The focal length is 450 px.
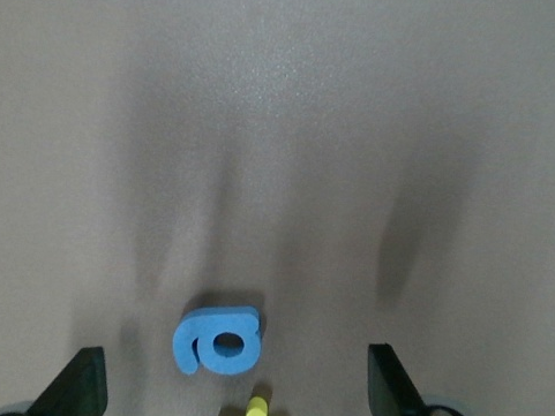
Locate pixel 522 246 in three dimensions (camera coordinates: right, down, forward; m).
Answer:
(0.090, 0.014, 0.166)

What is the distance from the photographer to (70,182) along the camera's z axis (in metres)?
0.17

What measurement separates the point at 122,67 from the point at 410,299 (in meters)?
0.14

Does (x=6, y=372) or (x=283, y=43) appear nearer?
(x=283, y=43)

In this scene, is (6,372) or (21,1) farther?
(6,372)

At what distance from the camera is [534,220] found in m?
0.17

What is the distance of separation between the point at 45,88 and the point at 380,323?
15.3 cm

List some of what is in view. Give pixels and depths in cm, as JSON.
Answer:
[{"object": "loose blue letter", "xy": [217, 340], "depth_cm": 17.2}]

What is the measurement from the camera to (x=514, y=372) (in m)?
0.17

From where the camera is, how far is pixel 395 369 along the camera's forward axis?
0.431 ft

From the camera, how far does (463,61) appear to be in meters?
0.16

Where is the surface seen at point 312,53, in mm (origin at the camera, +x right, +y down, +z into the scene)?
(12, -55, 157)

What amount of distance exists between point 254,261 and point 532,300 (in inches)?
4.12

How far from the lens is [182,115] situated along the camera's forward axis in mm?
161

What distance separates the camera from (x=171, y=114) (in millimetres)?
161

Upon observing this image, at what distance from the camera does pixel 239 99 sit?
160mm

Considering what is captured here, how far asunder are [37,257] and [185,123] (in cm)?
7.7
